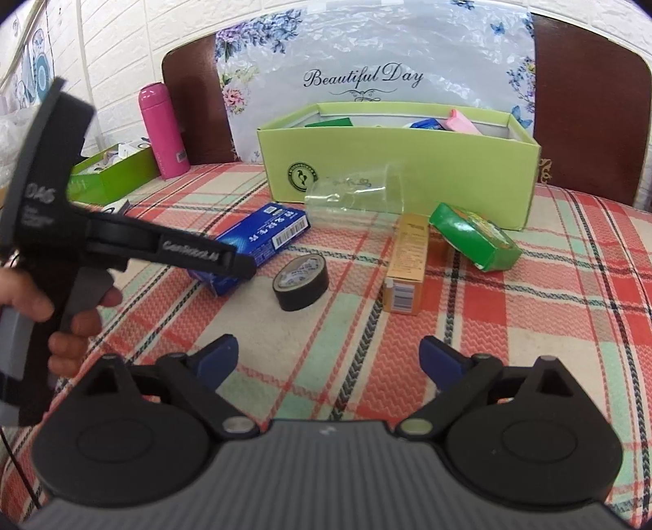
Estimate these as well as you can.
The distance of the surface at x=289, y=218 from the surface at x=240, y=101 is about 30.9 cm.
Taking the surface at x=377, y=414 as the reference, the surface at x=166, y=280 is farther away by 11.3 cm.
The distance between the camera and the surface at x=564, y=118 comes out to 27.5 cm.
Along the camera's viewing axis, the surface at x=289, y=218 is 27.0 cm out.
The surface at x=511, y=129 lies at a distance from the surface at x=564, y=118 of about 10.0 cm.
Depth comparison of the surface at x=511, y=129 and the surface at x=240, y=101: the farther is the surface at x=240, y=101.
